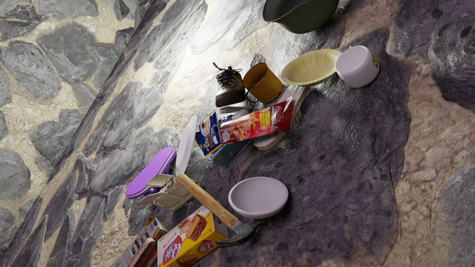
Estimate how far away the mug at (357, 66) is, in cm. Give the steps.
Edge pixels: (345, 50), (370, 82)
Physical size across the view ≈ 10.6 cm
Size in pixels = √((370 - 345)² + (82 - 50)²) = 41 px
Focal length ≈ 340 px
Distance = focal length · physical size / size in pixels = 340 · 10.6 / 41 = 87.9 cm
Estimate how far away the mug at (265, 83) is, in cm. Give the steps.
Edge pixels: (249, 69), (277, 97)
Physical size across the view ≈ 12.8 cm
Size in pixels = √((277 - 249)² + (97 - 69)²) = 40 px
Distance = focal length · physical size / size in pixels = 340 · 12.8 / 40 = 108.8 cm
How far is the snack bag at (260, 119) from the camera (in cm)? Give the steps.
Edge pixels: (221, 141), (291, 113)
Physical size across the view ≈ 21.2 cm
Size in pixels = √((291 - 221)² + (141 - 113)²) = 75 px
Distance = focal length · physical size / size in pixels = 340 · 21.2 / 75 = 96.1 cm
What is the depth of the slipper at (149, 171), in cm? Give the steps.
Edge pixels: (173, 148), (128, 198)
Physical size across the view ≈ 26.1 cm
Size in pixels = √((173 - 128)² + (198 - 148)²) = 67 px
Distance = focal length · physical size / size in pixels = 340 · 26.1 / 67 = 132.4 cm
